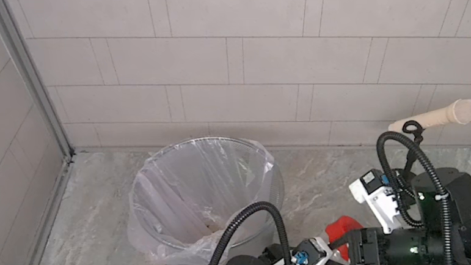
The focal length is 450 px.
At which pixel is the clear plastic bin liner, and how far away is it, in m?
(183, 194), 0.889 m
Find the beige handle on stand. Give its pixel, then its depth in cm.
(461, 111), 87.0 cm
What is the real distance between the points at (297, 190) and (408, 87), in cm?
37.7
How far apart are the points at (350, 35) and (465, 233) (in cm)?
63.8
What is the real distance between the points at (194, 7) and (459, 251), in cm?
73.9
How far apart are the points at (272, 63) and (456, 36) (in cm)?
42.1
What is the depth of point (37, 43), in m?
1.013
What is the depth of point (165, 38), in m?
1.014
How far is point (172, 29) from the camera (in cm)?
99.5
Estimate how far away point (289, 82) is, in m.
1.120
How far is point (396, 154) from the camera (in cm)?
122.2
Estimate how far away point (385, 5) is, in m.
0.962
